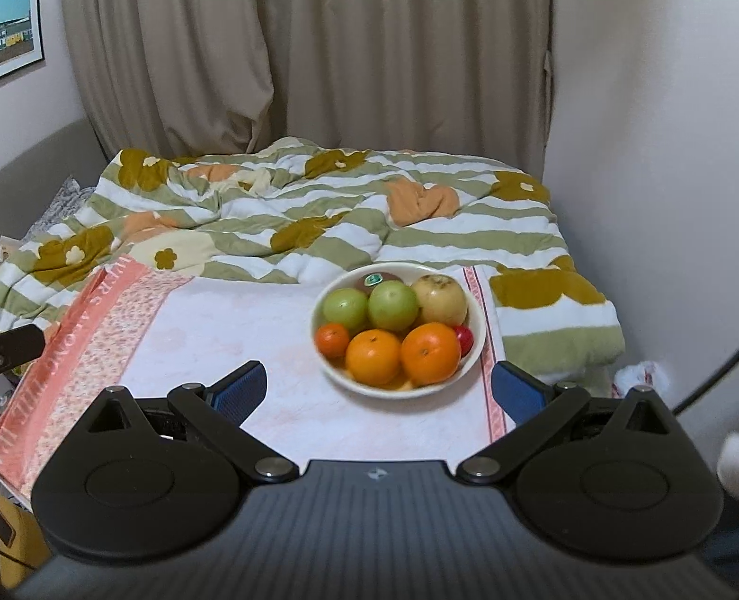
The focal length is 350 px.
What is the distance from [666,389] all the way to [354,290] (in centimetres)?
70.9

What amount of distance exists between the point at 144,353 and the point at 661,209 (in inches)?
40.18

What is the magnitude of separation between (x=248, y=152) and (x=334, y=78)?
1.627 ft

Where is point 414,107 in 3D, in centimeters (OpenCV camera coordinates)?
(18.2, -78.3, 128.6)

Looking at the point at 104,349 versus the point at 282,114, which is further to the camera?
the point at 282,114

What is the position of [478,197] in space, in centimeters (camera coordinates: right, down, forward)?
(32.9, -30.8, 99.9)

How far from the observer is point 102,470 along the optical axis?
0.05 meters

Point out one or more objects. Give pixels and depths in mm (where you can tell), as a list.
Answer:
- yellowish pear (440, 300): 378 mm
- small tangerine (331, 339): 364 mm
- small red fruit (465, 339)
- stickered kiwi (377, 281)
- rumpled quilt (324, 212): 978 mm
- pale pink cloth (239, 340): 427 mm

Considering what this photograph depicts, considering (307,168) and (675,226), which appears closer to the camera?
(675,226)

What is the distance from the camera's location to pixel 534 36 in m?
0.95

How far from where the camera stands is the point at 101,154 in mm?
1324

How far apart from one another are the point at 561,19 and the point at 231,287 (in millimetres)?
1343

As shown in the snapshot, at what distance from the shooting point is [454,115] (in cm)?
130.4

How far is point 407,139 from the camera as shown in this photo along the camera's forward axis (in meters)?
1.39

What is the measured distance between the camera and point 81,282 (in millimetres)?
824

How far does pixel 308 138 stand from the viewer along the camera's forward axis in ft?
4.68

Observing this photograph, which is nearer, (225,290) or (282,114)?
(225,290)

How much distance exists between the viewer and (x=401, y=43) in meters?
1.09
